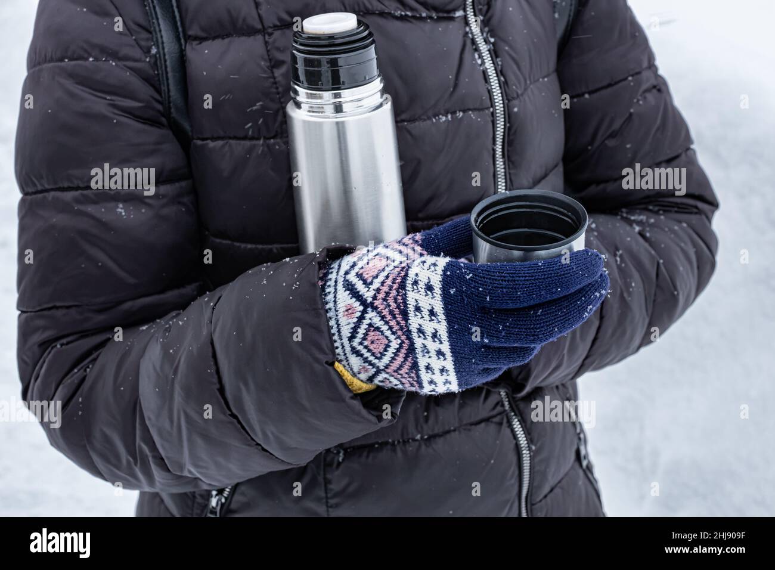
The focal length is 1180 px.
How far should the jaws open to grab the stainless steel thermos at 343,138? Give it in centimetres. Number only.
6.8
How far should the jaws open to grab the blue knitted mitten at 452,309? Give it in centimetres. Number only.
10.6
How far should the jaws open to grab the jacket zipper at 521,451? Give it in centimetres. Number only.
0.8
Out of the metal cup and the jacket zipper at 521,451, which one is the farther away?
jacket zipper
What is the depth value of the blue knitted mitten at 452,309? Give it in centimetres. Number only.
74.0
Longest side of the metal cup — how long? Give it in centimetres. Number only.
7.3
